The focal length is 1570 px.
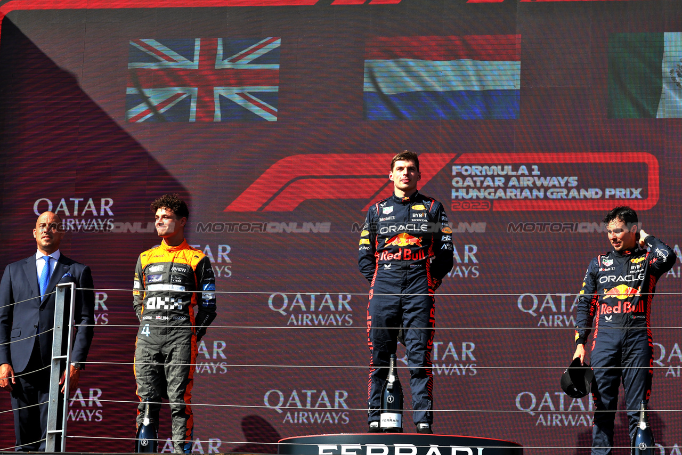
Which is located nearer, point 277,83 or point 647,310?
point 647,310

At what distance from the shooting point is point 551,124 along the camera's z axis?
10461 mm

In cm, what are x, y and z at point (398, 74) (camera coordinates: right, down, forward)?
(40, -105, 1078)

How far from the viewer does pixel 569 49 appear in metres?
10.6

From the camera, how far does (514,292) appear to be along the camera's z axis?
33.2ft

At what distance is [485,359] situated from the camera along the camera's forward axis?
32.9 feet

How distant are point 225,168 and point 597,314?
3.17 meters

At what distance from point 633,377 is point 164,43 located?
4.70 meters

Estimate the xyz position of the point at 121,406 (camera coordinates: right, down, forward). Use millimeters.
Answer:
(-1443, 1176, 10305)

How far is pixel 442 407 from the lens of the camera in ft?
32.6

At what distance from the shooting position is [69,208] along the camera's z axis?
1094 centimetres

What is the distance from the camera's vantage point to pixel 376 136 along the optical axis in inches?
421

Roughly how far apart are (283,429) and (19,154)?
9.40ft

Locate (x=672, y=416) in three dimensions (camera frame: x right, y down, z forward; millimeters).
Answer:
(2011, 1147, 9508)

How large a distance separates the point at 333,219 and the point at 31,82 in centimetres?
251

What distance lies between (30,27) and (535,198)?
3.94 meters

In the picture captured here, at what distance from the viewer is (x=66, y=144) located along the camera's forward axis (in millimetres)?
11094

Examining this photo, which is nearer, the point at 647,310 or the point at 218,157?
the point at 647,310

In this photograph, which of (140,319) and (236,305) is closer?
(140,319)

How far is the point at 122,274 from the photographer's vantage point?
10.7 metres

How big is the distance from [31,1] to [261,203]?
2.44m
